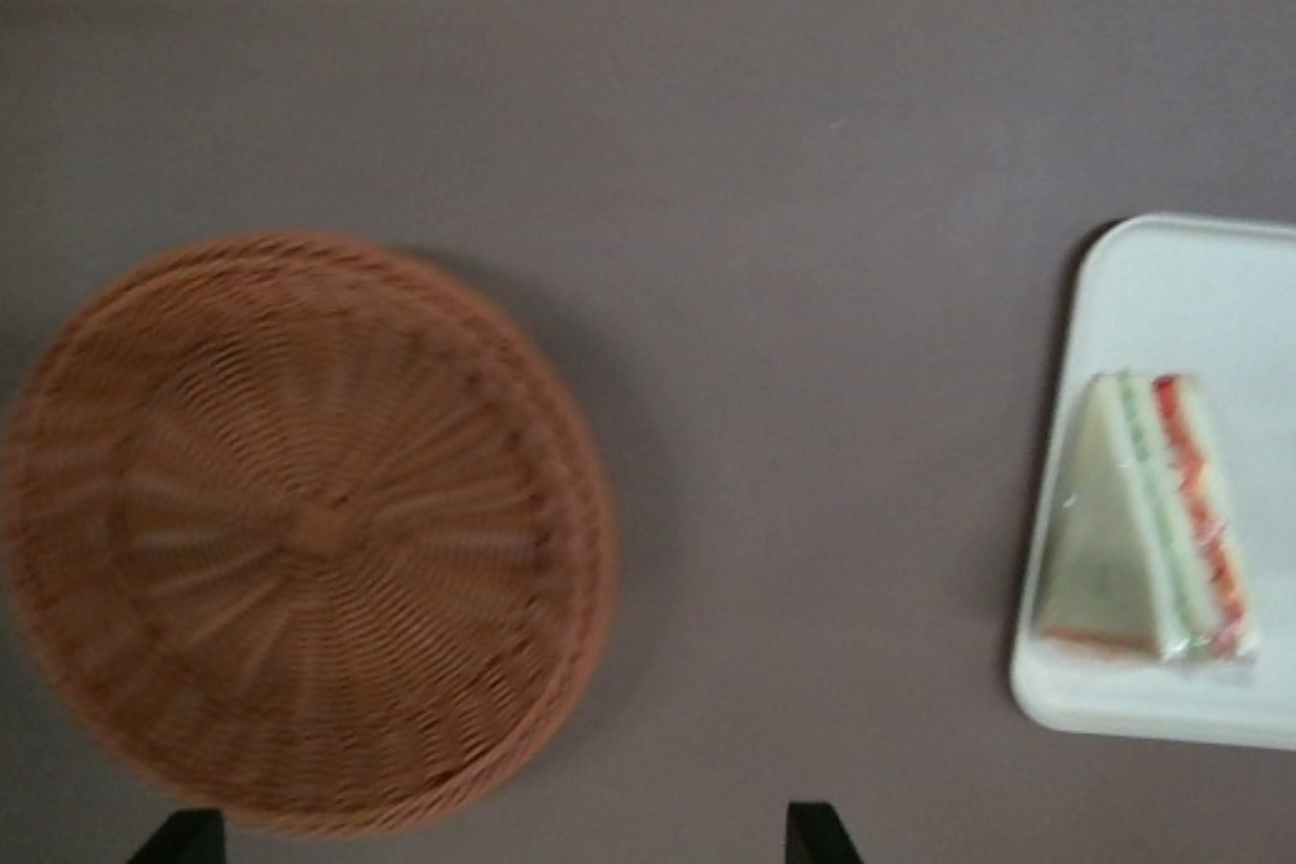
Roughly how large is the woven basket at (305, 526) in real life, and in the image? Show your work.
Physical span ~ 28.9 cm
Edge pixels: (35, 370), (578, 695)
Apparent span = sqrt((578 - 35)**2 + (695 - 370)**2) = 633 px
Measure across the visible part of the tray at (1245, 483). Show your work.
Physical span ~ 27.0 cm
Edge pixels: (1223, 741), (1268, 225)
Apparent span = sqrt((1268 - 1223)**2 + (741 - 225)**2) = 518 px
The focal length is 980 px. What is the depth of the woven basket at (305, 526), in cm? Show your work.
Depth = focal length * physical span / apparent span = 980 * 28.9 / 633 = 44.7 cm
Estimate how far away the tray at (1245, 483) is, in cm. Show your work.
Depth = focal length * physical span / apparent span = 980 * 27.0 / 518 = 51.1 cm
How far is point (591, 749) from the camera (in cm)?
52.8
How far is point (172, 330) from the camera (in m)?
0.461
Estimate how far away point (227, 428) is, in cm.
48.3
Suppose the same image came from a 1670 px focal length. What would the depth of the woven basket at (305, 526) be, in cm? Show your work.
Depth = focal length * physical span / apparent span = 1670 * 28.9 / 633 = 76.2 cm
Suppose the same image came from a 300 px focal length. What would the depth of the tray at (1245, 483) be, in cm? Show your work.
Depth = focal length * physical span / apparent span = 300 * 27.0 / 518 = 15.6 cm
